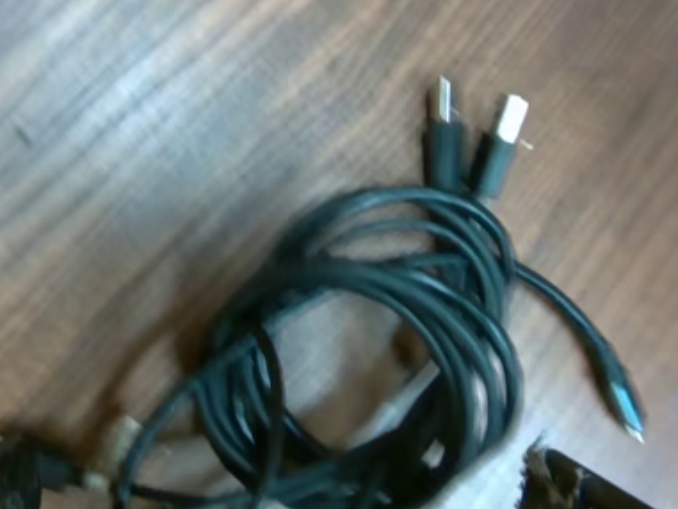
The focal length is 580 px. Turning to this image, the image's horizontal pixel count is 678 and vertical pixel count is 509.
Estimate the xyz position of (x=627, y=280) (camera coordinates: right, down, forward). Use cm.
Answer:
(10.6, 1.0, 22.1)

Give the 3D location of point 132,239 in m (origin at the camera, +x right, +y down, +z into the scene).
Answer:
(-0.063, -0.005, 0.172)

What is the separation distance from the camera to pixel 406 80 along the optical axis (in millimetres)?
192

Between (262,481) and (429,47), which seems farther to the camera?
(429,47)

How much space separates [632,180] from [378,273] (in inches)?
4.34

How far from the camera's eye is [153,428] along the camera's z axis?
0.173m

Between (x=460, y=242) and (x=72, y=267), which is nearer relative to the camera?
(x=72, y=267)

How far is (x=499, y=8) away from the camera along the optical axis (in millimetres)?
199

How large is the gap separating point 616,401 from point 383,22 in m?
0.161

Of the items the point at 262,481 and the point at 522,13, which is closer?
the point at 262,481

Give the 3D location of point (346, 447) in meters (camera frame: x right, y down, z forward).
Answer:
(0.002, 0.066, 0.197)

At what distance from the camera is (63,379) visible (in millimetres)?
170

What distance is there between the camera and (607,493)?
0.077 m

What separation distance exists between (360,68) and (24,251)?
0.388ft

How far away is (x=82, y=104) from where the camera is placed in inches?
6.52

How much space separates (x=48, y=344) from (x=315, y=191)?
0.095 meters

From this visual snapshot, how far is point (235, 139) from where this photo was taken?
0.179 metres

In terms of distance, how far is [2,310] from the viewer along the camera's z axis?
0.164 m

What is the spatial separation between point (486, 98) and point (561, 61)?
0.102 ft

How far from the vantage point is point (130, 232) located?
0.564 feet

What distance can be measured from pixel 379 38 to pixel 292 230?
0.222 ft
